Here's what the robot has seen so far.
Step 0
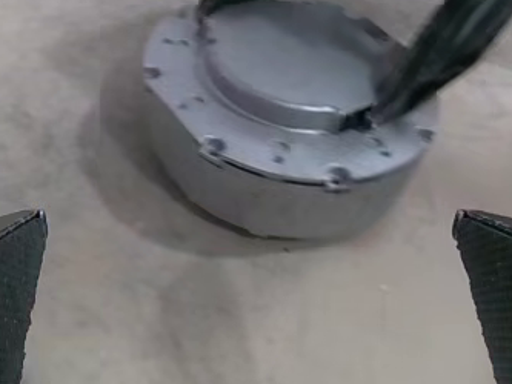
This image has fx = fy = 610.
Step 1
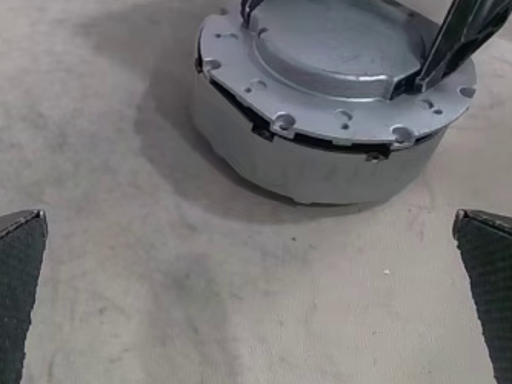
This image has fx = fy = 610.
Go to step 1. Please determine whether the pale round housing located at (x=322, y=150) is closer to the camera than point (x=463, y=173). yes
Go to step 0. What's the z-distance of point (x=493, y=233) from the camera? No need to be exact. 10 cm
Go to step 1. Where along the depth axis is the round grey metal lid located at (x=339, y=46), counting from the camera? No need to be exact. 21 cm
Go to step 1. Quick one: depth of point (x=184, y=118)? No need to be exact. 22 cm
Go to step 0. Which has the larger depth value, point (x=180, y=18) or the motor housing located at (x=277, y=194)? point (x=180, y=18)
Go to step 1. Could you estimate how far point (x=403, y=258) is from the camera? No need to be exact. 20 cm
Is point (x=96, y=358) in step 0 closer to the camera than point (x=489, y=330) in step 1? no
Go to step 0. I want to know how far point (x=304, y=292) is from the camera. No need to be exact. 18 cm
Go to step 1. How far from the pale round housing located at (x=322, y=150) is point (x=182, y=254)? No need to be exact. 5 cm
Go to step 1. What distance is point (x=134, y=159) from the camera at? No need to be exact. 21 cm
